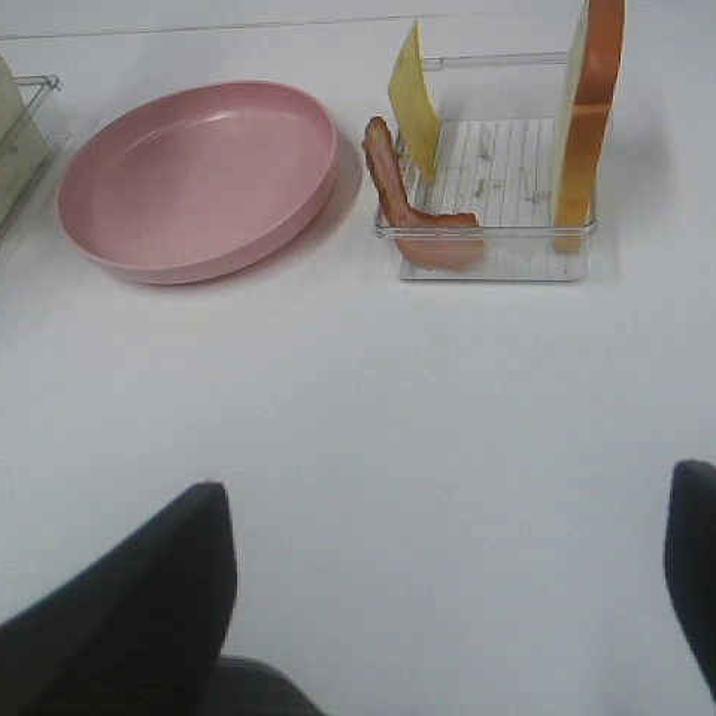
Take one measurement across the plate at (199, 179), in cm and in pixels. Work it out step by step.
True size ≈ 19.8 cm
Opposite edges: (64, 229), (337, 138)
Size in the image = √((337 − 64)² + (229 − 138)²) = 288 px
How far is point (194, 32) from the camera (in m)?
0.733
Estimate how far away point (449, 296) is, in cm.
47.1
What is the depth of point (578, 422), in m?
0.400
